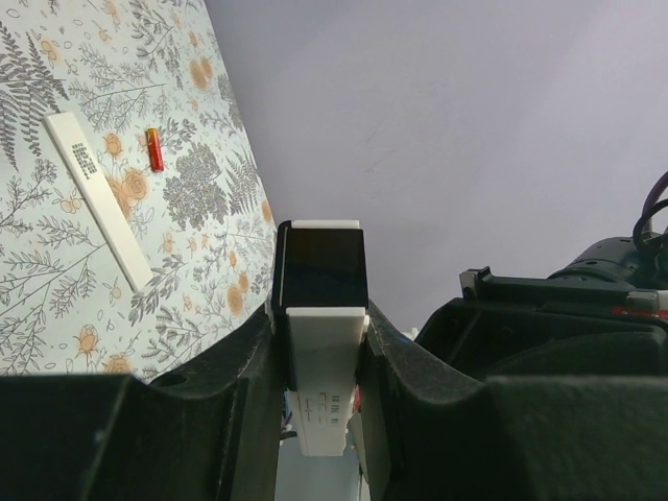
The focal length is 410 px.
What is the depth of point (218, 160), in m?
0.561
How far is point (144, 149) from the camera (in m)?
0.403
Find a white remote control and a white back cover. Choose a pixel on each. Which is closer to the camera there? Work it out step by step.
White remote control: pixel (321, 365), depth ≈ 11.7 cm
White back cover: pixel (100, 198), depth ≈ 32.7 cm
Depths: 11.7 < 32.7
Closer to the camera: white remote control
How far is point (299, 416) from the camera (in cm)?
15.6
